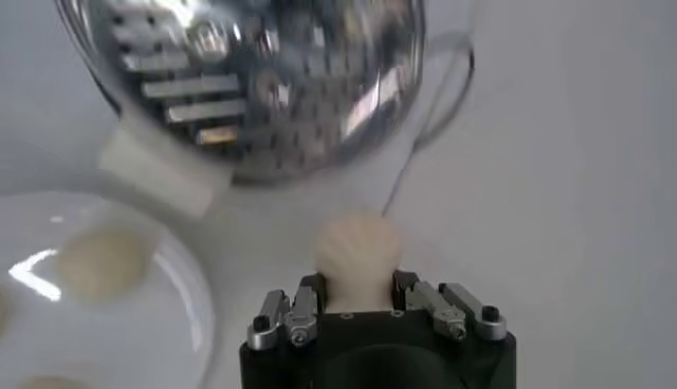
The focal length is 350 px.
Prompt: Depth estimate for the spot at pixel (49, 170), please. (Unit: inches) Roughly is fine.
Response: Looking through the camera, the spot at pixel (49, 170) is about 15 in away.

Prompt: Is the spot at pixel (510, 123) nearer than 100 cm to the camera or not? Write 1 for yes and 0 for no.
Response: 1

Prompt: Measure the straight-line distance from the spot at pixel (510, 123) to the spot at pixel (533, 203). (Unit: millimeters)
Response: The spot at pixel (510, 123) and the spot at pixel (533, 203) are 169 mm apart.

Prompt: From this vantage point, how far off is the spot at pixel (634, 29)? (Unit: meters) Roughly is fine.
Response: The distance from the camera to the spot at pixel (634, 29) is 0.83 m.

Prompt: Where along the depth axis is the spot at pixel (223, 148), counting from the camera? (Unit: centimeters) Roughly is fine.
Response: From the lens, the spot at pixel (223, 148) is about 33 cm away.

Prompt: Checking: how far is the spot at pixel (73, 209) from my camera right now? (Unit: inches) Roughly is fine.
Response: The spot at pixel (73, 209) sits 15 in from the camera.

